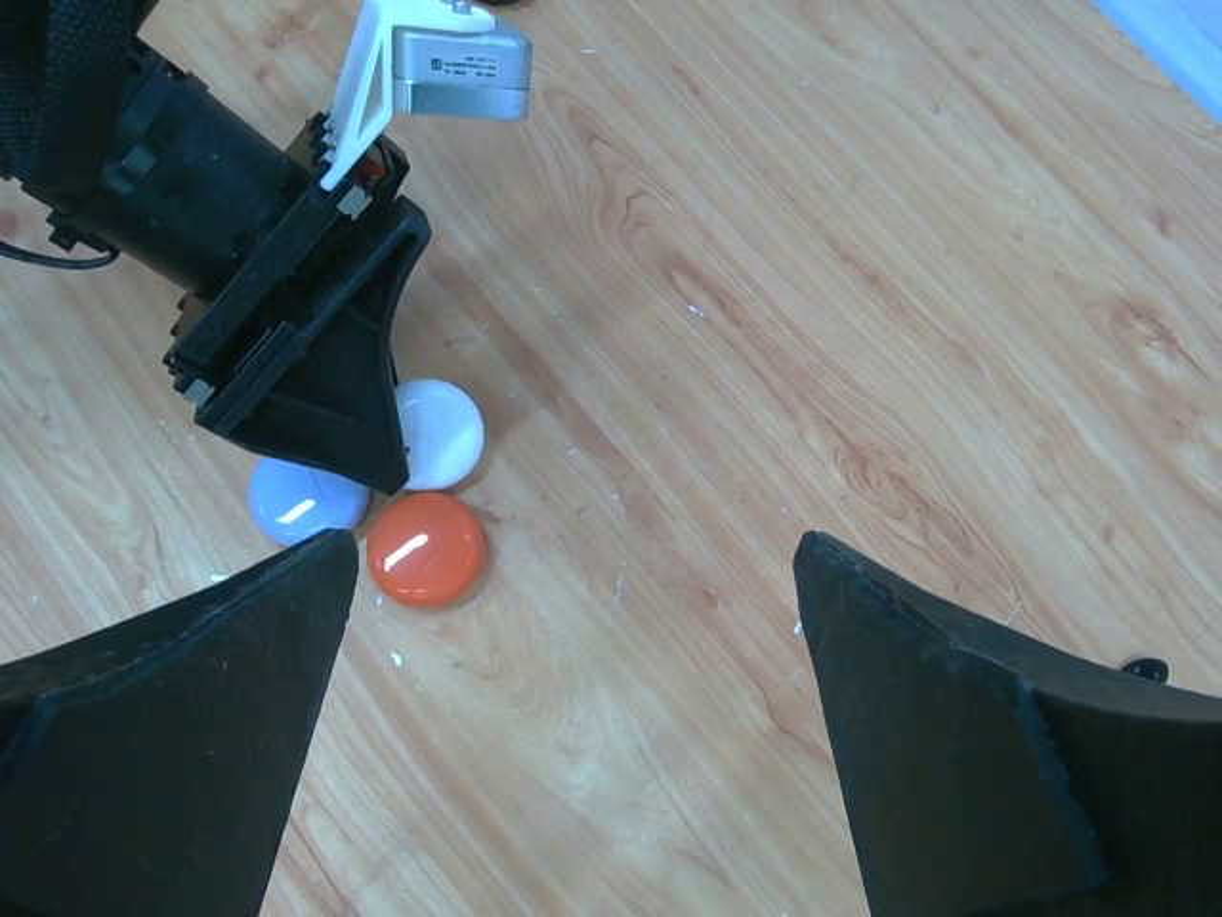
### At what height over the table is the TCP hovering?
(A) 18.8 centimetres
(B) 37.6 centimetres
A

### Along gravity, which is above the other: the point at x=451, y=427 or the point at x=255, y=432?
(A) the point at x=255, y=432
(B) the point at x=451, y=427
A

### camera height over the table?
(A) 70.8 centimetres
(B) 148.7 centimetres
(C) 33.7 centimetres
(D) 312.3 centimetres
C

